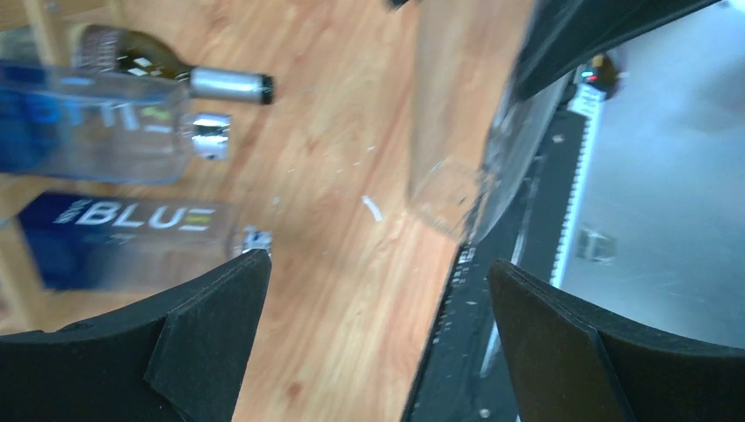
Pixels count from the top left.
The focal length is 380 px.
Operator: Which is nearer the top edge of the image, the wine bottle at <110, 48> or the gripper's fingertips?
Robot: the wine bottle at <110, 48>
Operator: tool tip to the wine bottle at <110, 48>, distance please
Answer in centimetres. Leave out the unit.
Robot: 31.0
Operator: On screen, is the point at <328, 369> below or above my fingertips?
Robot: below
